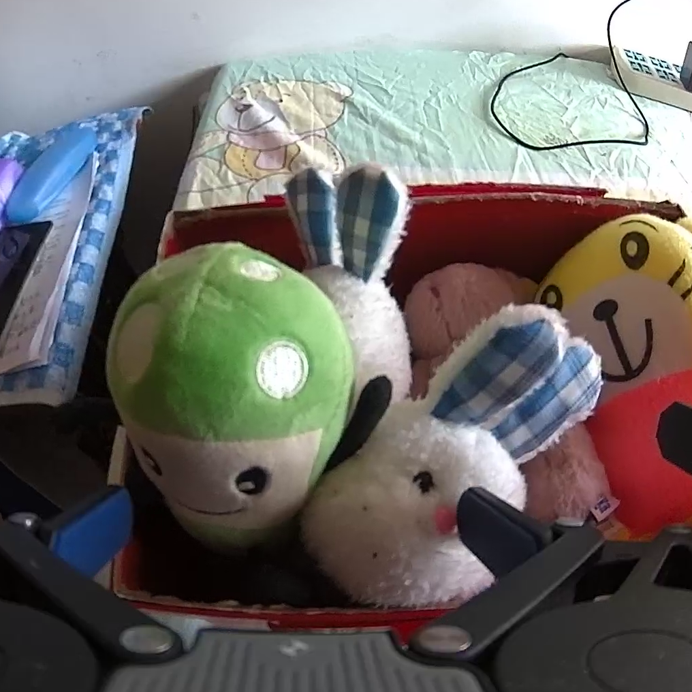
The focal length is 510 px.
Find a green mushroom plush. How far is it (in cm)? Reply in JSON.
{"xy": [228, 364], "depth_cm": 12.9}
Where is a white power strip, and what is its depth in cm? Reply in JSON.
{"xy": [657, 75], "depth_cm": 46.8}
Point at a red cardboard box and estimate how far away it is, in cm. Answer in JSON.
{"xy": [487, 199], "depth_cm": 23.6}
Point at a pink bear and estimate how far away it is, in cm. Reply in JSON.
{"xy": [460, 303], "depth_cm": 23.8}
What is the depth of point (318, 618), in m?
0.15
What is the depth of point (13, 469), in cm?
76.7
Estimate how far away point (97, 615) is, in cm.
6.3
